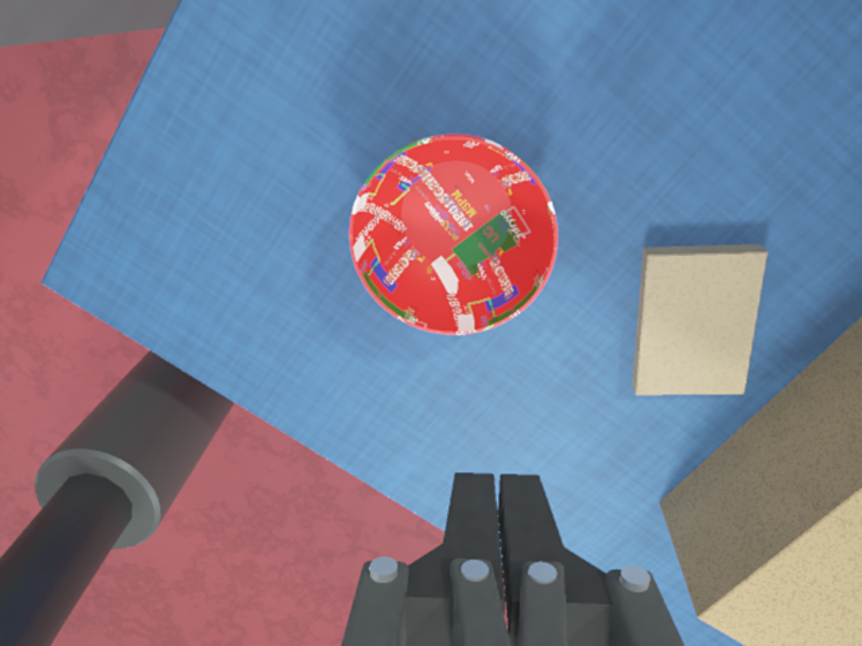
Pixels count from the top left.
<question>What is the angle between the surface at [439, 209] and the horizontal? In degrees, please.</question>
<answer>around 0°</answer>
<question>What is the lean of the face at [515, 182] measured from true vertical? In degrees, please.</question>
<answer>around 38°</answer>
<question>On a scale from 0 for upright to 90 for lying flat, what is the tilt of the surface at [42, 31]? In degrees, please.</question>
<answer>around 0°</answer>
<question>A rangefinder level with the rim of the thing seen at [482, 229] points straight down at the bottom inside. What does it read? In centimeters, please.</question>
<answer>around 4.3 cm</answer>
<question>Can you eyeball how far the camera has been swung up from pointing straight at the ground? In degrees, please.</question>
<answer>around 27°</answer>
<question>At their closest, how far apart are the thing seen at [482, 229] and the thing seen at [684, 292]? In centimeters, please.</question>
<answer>around 6.2 cm</answer>
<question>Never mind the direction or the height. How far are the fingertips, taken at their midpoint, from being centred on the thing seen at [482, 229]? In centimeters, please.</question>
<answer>around 2.5 cm</answer>
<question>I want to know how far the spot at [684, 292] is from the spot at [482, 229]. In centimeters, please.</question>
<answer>around 11.8 cm</answer>
